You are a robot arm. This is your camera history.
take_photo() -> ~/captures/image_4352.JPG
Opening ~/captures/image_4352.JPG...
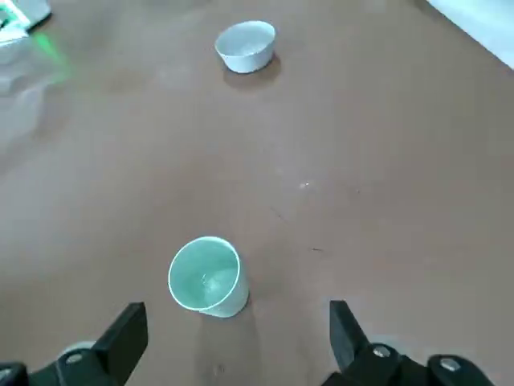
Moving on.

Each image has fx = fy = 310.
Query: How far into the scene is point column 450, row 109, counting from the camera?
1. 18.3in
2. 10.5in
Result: 1
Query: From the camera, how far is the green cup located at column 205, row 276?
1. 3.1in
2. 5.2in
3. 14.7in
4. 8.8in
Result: 3
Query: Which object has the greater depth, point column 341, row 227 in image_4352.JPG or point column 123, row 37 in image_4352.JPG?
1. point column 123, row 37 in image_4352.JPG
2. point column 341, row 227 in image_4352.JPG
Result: 1
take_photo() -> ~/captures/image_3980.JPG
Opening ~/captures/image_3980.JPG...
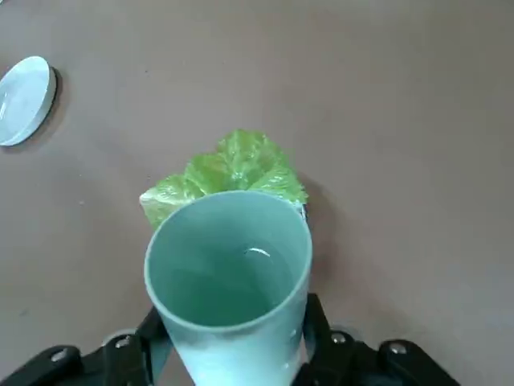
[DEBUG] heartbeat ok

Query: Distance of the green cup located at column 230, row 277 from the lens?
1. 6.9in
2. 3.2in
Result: 1
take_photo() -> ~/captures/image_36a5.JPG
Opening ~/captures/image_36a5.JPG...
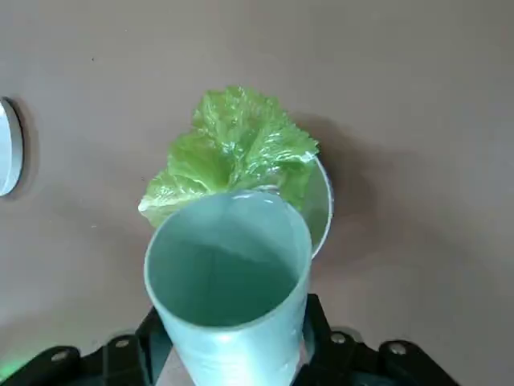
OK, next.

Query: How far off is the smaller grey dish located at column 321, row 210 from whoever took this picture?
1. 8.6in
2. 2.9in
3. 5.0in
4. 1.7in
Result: 1
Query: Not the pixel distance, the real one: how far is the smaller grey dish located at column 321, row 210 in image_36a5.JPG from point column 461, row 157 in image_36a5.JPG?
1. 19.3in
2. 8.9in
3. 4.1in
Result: 3
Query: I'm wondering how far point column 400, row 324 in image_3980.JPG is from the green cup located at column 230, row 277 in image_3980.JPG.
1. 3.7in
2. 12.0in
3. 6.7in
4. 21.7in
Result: 3
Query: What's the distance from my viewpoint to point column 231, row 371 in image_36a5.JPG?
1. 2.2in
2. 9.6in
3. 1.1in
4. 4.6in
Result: 4
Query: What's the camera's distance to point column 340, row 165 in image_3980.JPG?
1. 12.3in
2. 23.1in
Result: 1
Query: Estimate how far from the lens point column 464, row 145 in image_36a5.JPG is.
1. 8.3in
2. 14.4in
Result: 1
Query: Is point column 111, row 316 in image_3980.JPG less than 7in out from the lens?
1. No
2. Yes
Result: 1
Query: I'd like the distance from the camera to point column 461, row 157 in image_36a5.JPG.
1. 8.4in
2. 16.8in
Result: 1
